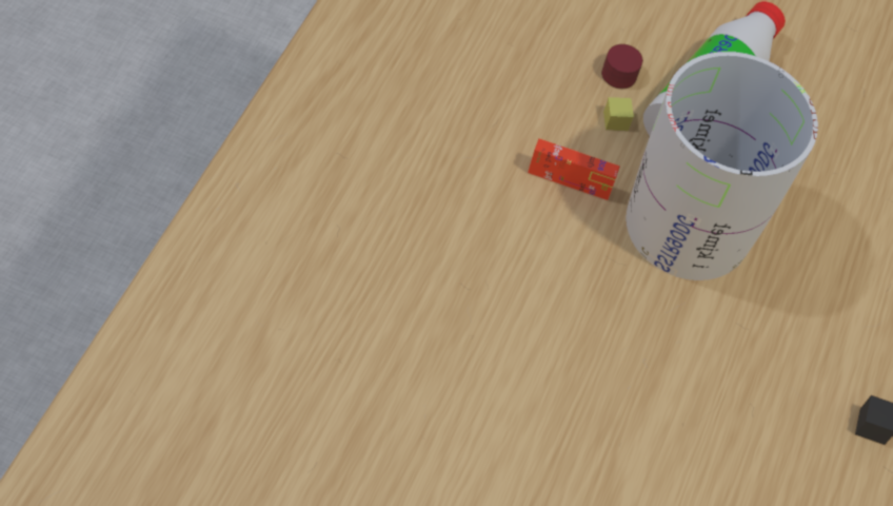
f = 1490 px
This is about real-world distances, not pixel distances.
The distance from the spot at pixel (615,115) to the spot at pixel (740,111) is 11.0 cm.
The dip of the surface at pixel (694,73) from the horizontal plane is 90 degrees.
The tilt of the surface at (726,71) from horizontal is 90 degrees.
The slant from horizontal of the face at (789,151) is 89 degrees.
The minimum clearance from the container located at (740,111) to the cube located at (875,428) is 13.5 cm.
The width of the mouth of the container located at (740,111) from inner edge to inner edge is 9.9 cm.
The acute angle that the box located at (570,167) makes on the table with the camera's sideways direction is 18 degrees.
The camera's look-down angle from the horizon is 57 degrees.
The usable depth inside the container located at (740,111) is 13.7 cm.
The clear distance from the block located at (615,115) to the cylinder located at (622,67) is 2.3 cm.
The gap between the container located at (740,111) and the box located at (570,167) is 1.4 cm.
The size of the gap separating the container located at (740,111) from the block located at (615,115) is 4.6 cm.
